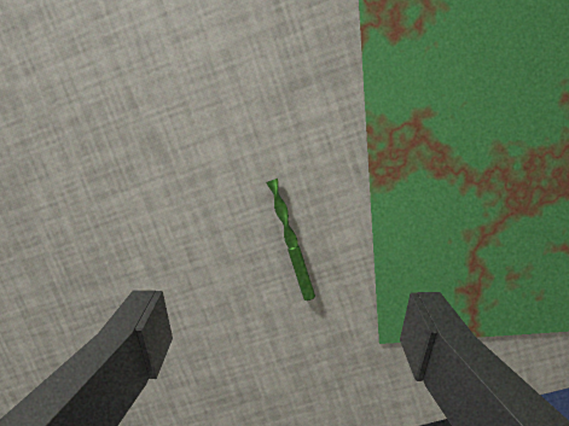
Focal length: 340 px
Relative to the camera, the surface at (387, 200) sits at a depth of 0.17 meters.
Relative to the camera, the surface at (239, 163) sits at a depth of 0.18 meters.
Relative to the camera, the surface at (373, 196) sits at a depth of 0.17 meters.
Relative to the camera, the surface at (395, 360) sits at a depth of 0.18 meters.
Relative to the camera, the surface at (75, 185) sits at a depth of 0.18 meters.
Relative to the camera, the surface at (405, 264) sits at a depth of 0.18 meters.
